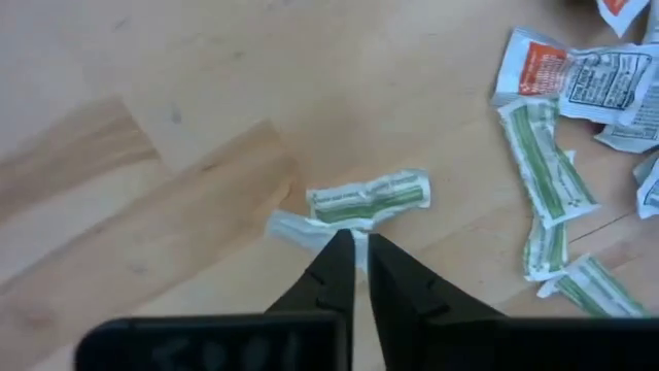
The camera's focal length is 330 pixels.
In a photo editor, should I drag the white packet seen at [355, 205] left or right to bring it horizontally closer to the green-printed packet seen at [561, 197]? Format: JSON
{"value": "right"}
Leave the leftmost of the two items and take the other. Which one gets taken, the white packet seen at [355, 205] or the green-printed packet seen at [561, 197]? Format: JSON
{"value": "the green-printed packet"}
